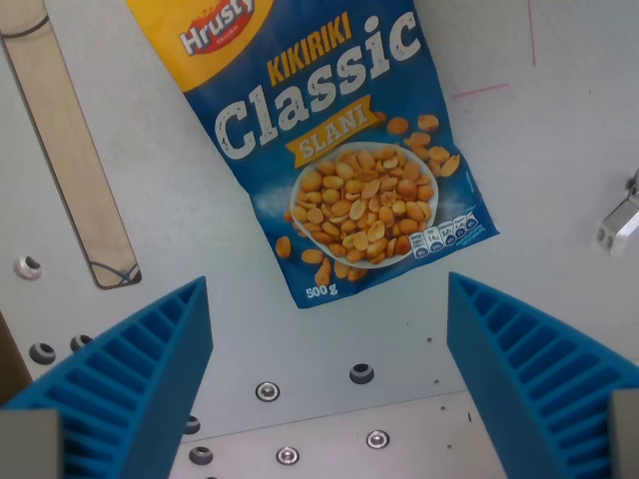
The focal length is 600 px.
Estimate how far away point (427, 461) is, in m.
0.472
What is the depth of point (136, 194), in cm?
38.6
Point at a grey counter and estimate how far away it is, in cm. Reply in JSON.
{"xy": [549, 170], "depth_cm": 38.5}
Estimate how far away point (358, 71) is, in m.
0.319
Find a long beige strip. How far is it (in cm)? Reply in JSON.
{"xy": [70, 150], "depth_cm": 37.4}
